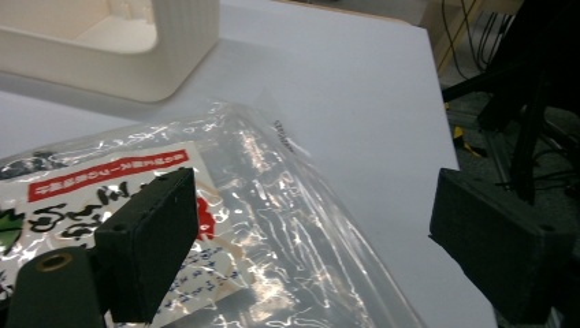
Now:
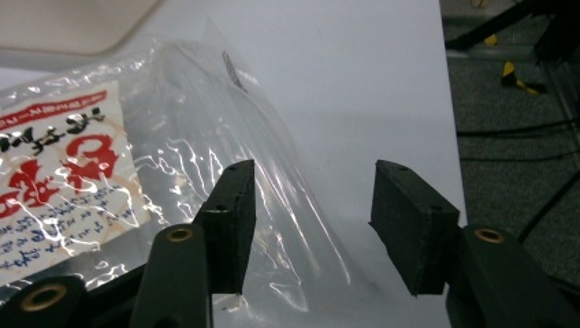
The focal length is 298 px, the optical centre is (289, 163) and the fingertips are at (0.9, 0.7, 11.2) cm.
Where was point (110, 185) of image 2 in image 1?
[213, 246]
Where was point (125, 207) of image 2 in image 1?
[231, 268]
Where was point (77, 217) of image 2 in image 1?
[189, 276]
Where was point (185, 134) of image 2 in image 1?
[268, 202]
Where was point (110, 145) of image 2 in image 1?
[206, 208]
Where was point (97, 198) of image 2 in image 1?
[204, 258]
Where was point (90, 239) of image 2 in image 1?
[205, 297]
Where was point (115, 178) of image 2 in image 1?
[217, 240]
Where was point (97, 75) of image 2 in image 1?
[173, 133]
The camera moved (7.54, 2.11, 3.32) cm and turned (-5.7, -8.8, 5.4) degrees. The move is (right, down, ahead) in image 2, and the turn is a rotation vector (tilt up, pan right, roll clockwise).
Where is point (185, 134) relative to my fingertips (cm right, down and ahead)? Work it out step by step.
Match in image 1: (268, 202)
Lens distortion: small
Without the rotation = (268, 202) rotated by (5.7, 8.8, -5.4) degrees = (316, 172)
Disparity in x = 316 − 185 = 131 px
Pixels from centre = 316 − 289 = 27 px
Depth = (focal length × move right − pixels from centre × move ahead) ÷ disparity = (298 × 7.54 − 27 × 3.32) ÷ 131 = (2246.92 − 89.64) ÷ 131 = 2157.28 ÷ 131 = 16.5 cm
Right of the camera = (x − centre x) × depth ÷ focal length = (185 − 289) × 16.5 ÷ 298 = -5.8 cm
Down from the camera = (y − centre y) × depth ÷ focal length = (134 − 163) × 16.5 ÷ 298 = -1.6 cm
From the fingertips = (right, down, depth) − fingertips = (-5.8, -1.6, 16.5) − (0.9, 0.7, 11.2) = (-6.7, -2.3, 5.3) cm
Between the fingers? no
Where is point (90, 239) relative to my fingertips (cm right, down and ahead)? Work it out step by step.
Match in image 1: (205, 297)
Lens distortion: small
Without the rotation = (205, 297) rotated by (5.7, 8.8, -5.4) degrees = (266, 264)
Disparity in x = 266 − 90 = 176 px
Pixels from centre = 266 − 289 = -23 px
Depth = (focal length × move right − pixels from centre × move ahead) ÷ disparity = (298 × 7.54 − (-23) × 3.32) ÷ 176 = (2246.92 − (-76.36)) ÷ 176 = 2323.28 ÷ 176 = 13.2 cm
Right of the camera = (x − centre x) × depth ÷ focal length = (90 − 289) × 13.2 ÷ 298 = -8.8 cm
Down from the camera = (y − centre y) × depth ÷ focal length = (239 − 163) × 13.2 ÷ 298 = 3.4 cm
From the fingertips = (right, down, depth) − fingertips = (-8.8, 3.4, 13.2) − (0.9, 0.7, 11.2) = (-9.7, 2.7, 2.0) cm
Between the fingers? no
